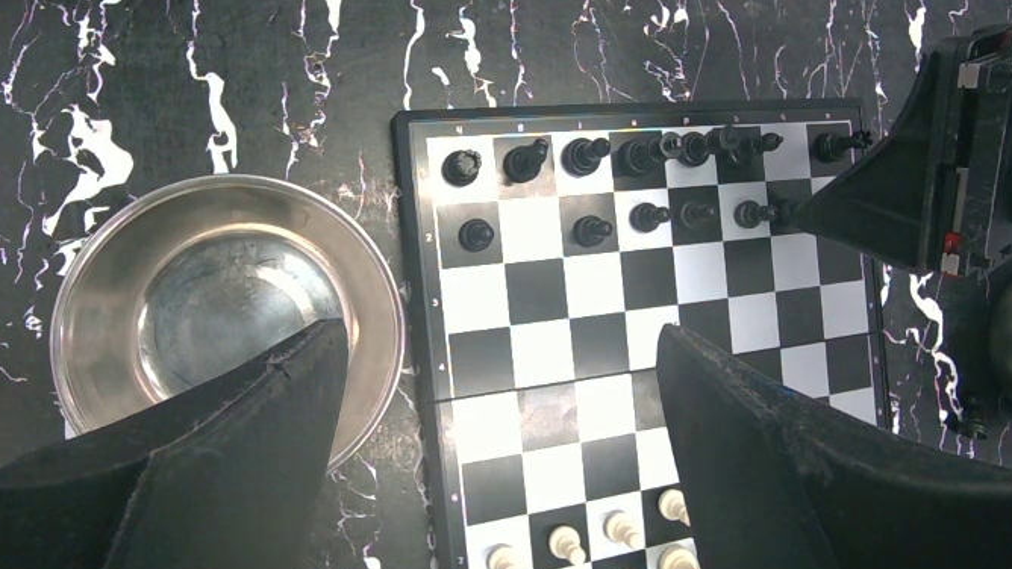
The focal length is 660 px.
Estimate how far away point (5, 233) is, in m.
0.285
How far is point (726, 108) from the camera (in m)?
0.367
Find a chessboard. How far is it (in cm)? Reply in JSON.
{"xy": [599, 215], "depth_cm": 34.5}
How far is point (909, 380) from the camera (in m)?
0.421
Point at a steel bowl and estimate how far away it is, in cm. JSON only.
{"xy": [229, 261], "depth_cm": 30.1}
